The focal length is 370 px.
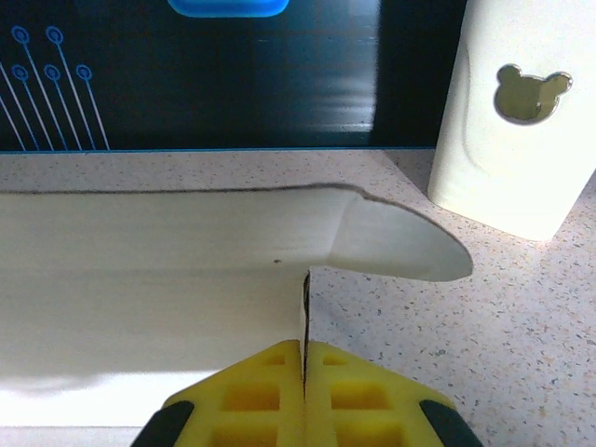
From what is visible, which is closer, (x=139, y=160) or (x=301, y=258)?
(x=301, y=258)

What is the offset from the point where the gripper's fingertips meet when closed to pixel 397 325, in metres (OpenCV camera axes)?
(0.065, 0.032, 0.154)

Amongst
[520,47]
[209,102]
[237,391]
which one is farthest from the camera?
[209,102]

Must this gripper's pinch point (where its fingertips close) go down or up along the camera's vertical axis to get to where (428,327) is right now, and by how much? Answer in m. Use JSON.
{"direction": "down", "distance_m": 0.033}

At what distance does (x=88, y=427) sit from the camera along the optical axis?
0.643ft

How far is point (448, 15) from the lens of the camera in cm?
39.3

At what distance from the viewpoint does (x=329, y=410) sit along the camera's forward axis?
61mm

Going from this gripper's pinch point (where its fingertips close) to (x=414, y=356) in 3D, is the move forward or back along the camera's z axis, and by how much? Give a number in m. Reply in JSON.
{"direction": "forward", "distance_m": 0.136}

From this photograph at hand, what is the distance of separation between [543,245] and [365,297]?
17.3 centimetres

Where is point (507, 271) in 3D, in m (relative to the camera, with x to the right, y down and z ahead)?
(0.166, 0.035, 0.288)

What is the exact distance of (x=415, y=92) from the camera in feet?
1.455

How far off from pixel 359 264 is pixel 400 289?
4.0 centimetres

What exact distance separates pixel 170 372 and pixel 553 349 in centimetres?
24.0

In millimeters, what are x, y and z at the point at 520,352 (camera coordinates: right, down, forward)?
(141, 80, 231)

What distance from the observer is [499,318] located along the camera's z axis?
25.2 centimetres

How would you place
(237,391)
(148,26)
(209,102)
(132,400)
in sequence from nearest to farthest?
(237,391)
(132,400)
(148,26)
(209,102)

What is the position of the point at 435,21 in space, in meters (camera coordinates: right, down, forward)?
(0.149, -0.226, 0.397)

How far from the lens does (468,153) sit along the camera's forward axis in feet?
1.017

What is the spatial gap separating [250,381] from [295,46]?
16.24 inches

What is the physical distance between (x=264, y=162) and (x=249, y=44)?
0.436 ft

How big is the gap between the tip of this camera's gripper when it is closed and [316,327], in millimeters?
158

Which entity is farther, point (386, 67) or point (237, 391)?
point (386, 67)

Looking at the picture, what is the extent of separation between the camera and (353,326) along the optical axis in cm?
24.7

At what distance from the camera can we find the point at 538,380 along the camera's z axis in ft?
0.710

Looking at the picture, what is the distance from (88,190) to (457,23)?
17.26 inches

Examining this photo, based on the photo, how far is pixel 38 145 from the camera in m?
0.475

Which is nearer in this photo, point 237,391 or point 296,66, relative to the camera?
point 237,391
